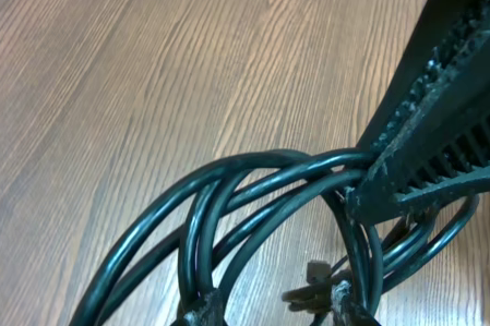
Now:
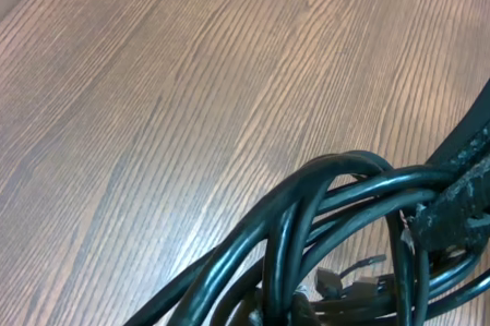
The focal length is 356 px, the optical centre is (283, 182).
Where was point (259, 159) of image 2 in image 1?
hidden
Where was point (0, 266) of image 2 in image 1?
out of view
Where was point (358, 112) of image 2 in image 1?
[332, 104]
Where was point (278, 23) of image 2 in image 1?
[241, 26]
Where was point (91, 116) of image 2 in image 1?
[65, 145]
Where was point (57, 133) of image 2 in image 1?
[33, 167]
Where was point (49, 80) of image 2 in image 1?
[18, 115]
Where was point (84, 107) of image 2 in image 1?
[57, 137]
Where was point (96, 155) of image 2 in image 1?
[75, 184]
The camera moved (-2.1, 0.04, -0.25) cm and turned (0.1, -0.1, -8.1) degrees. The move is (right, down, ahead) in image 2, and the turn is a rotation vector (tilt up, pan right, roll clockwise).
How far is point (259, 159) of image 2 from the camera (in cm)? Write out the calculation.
Match in image 1: hidden, so can't triangulate
Depth by eye ~ 44.7 cm
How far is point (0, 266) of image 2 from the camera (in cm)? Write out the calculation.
Match in image 1: out of view, so can't triangulate
Depth by eye ~ 37.2 cm
